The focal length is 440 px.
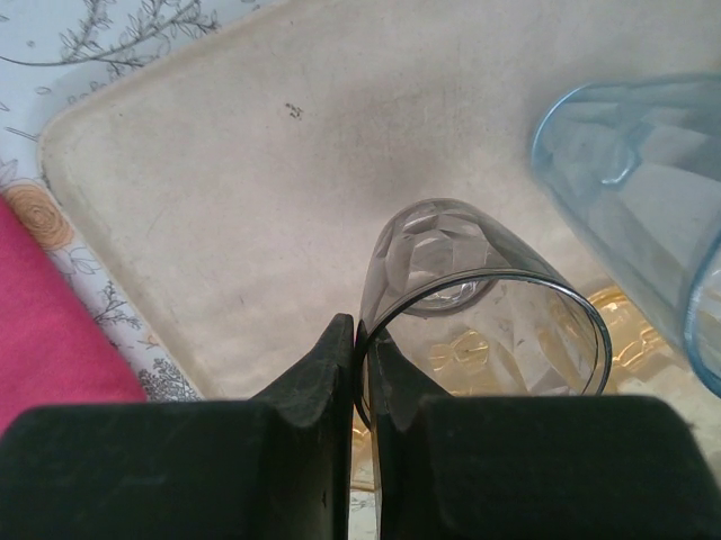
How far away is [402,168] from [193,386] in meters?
0.189

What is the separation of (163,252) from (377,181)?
0.124 meters

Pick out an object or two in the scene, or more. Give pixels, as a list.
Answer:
- grey glass [481, 303]

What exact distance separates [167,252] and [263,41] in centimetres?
12.2

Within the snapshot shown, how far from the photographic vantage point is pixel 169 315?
10.32 inches

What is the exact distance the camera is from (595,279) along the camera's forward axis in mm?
251

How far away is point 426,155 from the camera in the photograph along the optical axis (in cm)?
21.9

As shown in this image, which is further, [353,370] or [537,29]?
[537,29]

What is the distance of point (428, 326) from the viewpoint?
0.183m

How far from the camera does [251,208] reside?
0.760 feet

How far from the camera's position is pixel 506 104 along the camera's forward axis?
0.683 ft

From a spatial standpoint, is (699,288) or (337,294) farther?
(337,294)

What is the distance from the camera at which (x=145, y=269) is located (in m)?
0.248

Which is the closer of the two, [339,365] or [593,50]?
[339,365]

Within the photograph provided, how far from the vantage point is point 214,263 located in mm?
246

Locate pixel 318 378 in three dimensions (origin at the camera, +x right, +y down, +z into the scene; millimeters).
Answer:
(-8, 22, 91)

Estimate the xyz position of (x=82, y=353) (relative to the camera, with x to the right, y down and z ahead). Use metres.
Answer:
(-0.155, 0.047, 0.249)
